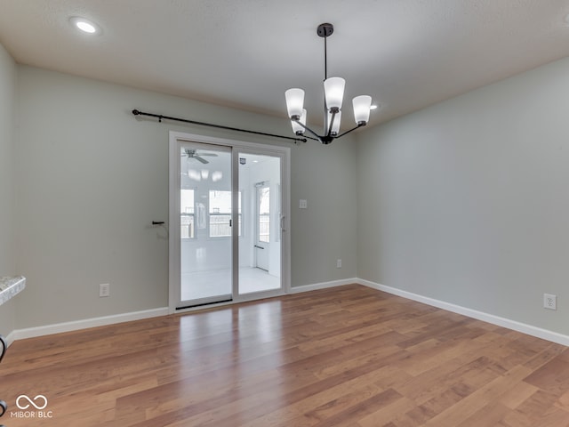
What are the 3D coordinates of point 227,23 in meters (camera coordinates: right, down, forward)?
(-0.42, -1.39, 2.03)

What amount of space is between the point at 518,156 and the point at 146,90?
12.9ft

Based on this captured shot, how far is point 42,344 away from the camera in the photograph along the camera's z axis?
96.2 inches

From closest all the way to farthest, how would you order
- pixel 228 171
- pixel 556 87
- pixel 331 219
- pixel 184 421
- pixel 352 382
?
pixel 184 421
pixel 352 382
pixel 556 87
pixel 228 171
pixel 331 219

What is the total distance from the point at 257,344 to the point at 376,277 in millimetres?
2498

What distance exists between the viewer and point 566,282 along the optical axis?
2439mm

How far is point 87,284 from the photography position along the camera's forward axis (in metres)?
2.82

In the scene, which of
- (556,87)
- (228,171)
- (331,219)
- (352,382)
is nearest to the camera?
(352,382)

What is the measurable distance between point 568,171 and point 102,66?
431cm

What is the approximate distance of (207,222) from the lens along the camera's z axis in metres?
3.56

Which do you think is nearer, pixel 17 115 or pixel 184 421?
pixel 184 421

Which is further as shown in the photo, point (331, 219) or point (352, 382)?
point (331, 219)

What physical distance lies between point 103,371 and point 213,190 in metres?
2.17

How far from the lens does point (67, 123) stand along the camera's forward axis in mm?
2742

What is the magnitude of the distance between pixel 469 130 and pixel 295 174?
2.17 meters

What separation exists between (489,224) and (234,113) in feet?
10.6

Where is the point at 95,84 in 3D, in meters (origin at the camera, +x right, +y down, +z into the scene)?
(-1.95, -1.32, 2.86)

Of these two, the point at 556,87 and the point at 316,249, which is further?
the point at 316,249

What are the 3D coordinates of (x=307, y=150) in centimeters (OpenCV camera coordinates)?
(34, -94, 418)

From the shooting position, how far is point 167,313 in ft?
10.4

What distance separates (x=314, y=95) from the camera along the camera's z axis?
3.24 metres

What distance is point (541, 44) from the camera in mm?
2254

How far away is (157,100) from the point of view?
3172 millimetres
